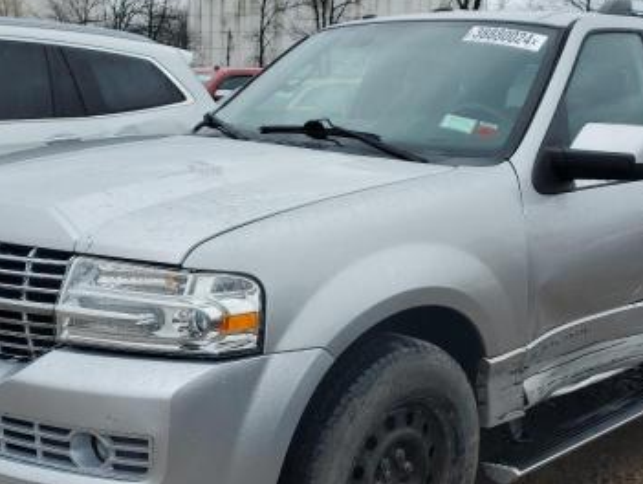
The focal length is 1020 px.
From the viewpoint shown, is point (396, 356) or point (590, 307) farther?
point (590, 307)

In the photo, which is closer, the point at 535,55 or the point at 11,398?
the point at 11,398

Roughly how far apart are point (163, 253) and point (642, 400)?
2434mm

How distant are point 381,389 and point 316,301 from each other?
0.36m

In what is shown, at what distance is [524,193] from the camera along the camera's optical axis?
3.44 meters

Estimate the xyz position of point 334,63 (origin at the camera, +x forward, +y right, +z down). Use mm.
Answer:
(4302, 55, -749)

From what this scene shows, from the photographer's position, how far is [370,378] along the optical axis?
2.89m

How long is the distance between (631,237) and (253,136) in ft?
4.97

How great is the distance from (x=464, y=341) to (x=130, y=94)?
3.91 m

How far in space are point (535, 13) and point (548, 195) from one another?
996mm

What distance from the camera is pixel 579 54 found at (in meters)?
3.93

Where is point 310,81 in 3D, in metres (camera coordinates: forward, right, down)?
(4.28, -0.04, -0.67)

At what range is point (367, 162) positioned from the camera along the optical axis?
341 cm

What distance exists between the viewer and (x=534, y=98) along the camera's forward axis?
369 centimetres

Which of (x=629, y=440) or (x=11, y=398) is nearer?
(x=11, y=398)

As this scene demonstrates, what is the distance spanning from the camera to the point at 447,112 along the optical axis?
12.1 feet

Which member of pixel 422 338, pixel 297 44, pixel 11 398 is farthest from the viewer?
pixel 297 44

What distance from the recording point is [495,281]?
328cm

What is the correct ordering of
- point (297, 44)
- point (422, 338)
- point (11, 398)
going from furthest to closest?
1. point (297, 44)
2. point (422, 338)
3. point (11, 398)

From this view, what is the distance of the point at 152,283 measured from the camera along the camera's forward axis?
260cm

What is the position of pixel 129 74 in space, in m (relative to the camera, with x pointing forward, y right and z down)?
(6.68, -1.24, -1.08)

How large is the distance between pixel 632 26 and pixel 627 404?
1620 mm

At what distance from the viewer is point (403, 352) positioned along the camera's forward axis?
300cm
